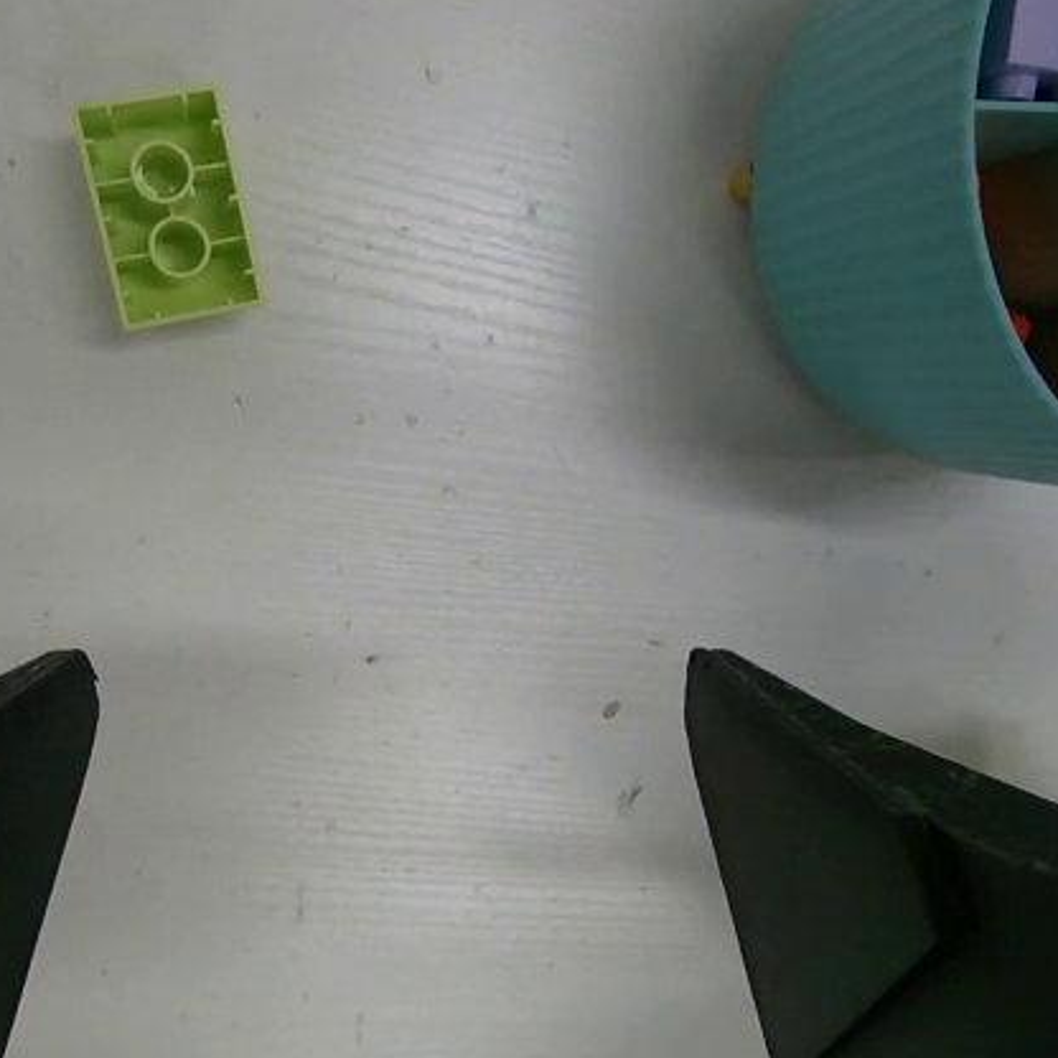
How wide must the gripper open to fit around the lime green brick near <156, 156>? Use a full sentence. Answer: The breadth of the lime green brick near <156, 156> is about 1.2 in.
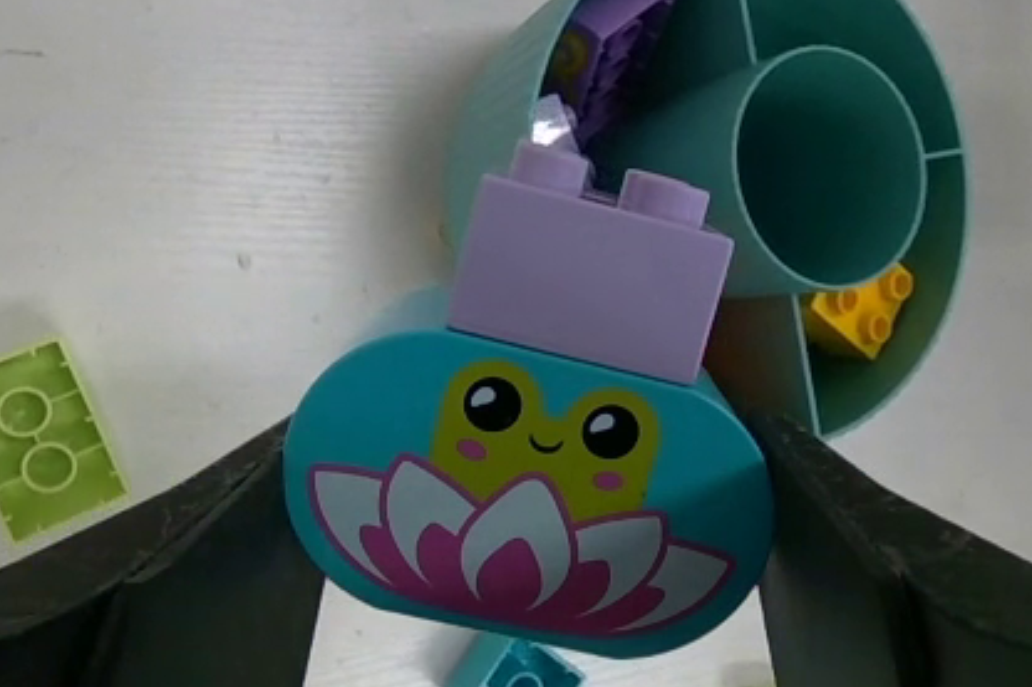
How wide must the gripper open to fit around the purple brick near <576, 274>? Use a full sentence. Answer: The breadth of the purple brick near <576, 274> is about 0.8 in.
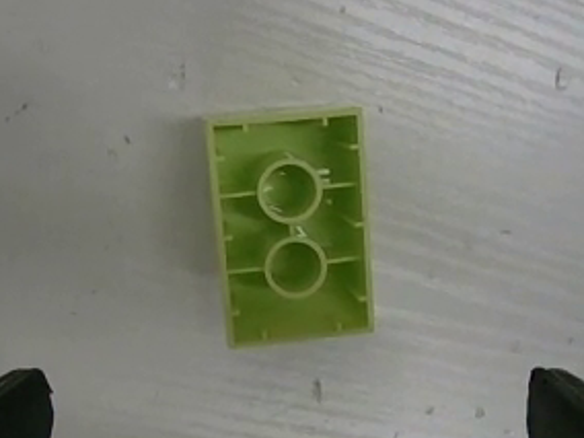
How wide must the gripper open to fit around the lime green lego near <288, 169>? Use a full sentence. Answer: The breadth of the lime green lego near <288, 169> is about 1.2 in.
